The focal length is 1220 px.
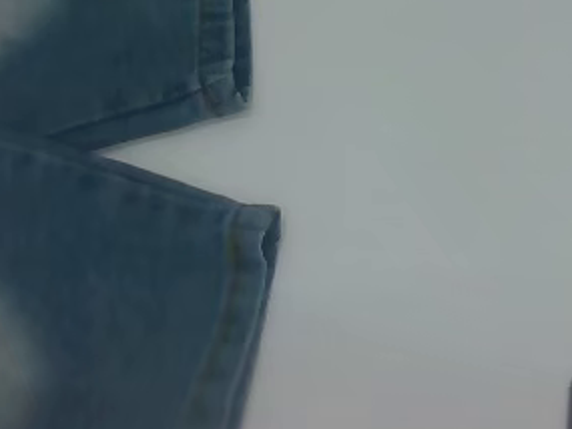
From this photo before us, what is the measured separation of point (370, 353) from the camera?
49.1 centimetres

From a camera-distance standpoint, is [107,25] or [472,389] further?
[107,25]

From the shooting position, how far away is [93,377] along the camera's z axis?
1.623 ft

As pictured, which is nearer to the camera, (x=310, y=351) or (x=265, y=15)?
(x=310, y=351)

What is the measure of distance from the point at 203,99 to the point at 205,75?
1.4 centimetres

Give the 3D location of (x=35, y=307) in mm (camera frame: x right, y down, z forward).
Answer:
(-103, 38, 515)

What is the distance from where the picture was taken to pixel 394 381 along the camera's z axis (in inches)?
19.00

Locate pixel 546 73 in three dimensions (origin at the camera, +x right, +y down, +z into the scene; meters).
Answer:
(0.123, -0.066, 0.565)

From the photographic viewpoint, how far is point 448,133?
552 mm

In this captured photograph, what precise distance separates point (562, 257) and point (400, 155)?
8.9 cm

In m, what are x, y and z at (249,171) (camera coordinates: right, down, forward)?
(-0.016, -0.020, 0.554)

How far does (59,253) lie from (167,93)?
3.84 inches

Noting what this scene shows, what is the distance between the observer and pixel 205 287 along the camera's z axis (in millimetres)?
512

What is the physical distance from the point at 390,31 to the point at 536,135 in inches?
3.81

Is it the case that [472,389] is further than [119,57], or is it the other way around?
[119,57]

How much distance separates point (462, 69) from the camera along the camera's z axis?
573 millimetres

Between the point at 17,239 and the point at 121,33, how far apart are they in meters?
0.128

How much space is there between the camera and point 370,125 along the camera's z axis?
0.560m

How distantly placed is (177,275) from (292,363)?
63 mm

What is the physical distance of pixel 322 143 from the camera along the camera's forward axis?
55.8 centimetres

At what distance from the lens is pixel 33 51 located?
604 mm
